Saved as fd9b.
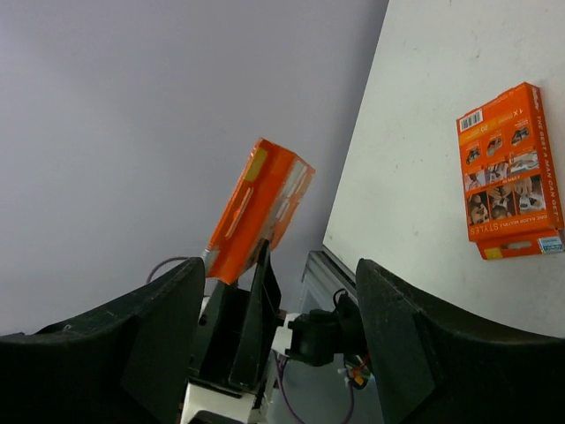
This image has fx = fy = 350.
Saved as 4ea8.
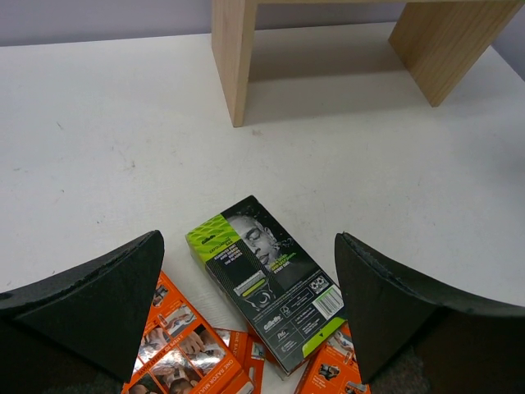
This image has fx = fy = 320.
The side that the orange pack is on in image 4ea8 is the left.
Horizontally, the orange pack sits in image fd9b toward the right.
